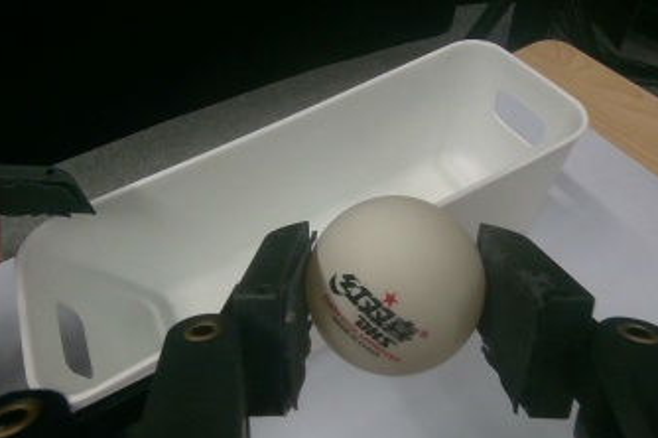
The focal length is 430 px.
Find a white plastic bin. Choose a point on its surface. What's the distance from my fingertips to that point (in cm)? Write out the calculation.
Where the fingertips would meet: at (383, 261), depth: about 11.2 cm
White plastic bin: at (454, 133), depth: about 30.8 cm
Ahead = object depth - fingertip depth = 30.8 - 11.2 = 19.6 cm
Right of the fingertips: about 6.6 cm
Down from the fingertips: about -8.1 cm
Straight-line distance = sqrt(ahead^2 + right^2 + down^2) = sqrt(19.6^2 + 6.6^2 + (-8.1)^2) = 22.2 cm
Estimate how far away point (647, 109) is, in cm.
37.6
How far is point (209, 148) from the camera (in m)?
1.34
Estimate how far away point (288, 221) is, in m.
0.29
